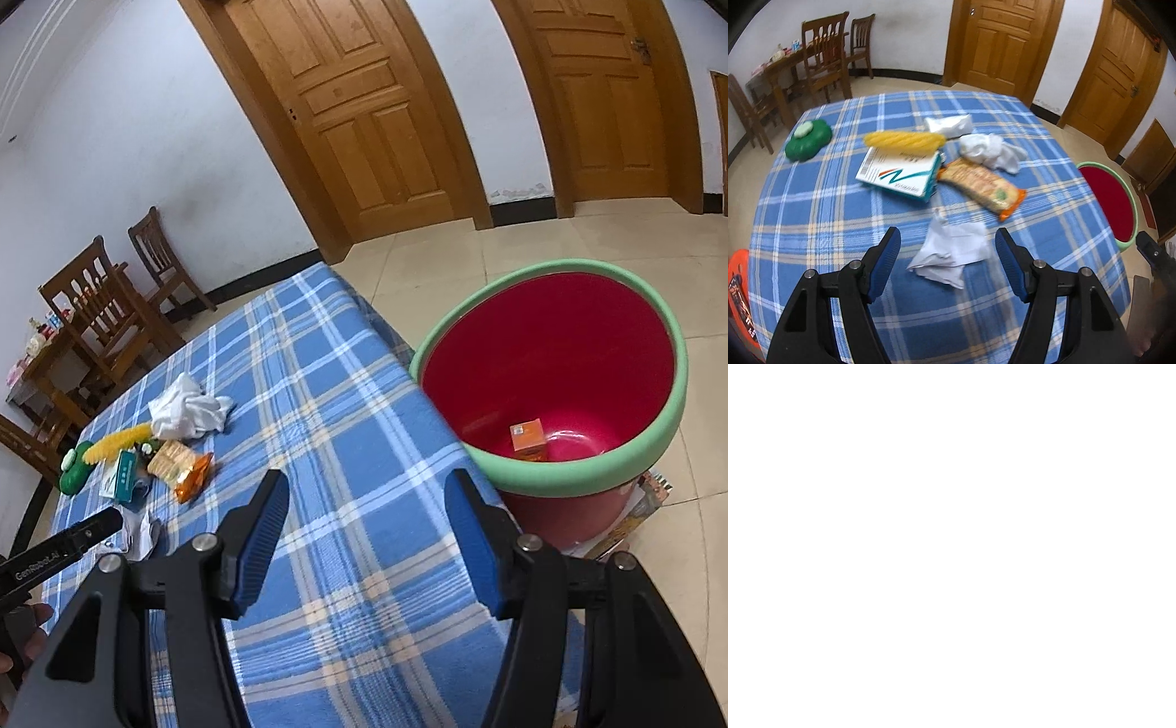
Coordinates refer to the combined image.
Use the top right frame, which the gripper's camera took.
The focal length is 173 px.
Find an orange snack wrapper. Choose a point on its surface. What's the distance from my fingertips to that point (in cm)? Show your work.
Where the fingertips would meet: at (949, 230), depth ≈ 13.1 cm
Orange snack wrapper: at (982, 188), depth ≈ 18.0 cm
Ahead = object depth - fingertip depth = 18.0 - 13.1 = 4.9 cm
Right of the fingertips ≈ 3.4 cm
Down from the fingertips ≈ -3.2 cm
Straight-line distance = √(ahead² + right² + down²) = √(4.9² + 3.4² + (-3.2)²) = 6.8 cm
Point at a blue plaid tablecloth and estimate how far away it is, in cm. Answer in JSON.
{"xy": [812, 213], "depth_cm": 15.7}
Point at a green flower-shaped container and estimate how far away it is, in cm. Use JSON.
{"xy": [808, 140], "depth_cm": 19.3}
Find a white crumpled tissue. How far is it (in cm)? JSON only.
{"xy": [991, 152], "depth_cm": 19.6}
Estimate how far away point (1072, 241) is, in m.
0.172
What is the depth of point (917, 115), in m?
0.289
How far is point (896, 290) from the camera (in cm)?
12.8
